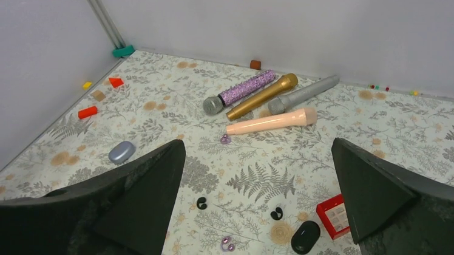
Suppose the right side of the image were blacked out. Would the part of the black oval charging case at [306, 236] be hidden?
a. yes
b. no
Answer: a. yes
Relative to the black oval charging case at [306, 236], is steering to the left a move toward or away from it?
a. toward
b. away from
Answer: b. away from
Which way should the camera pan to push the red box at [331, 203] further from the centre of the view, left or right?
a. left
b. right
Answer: a. left
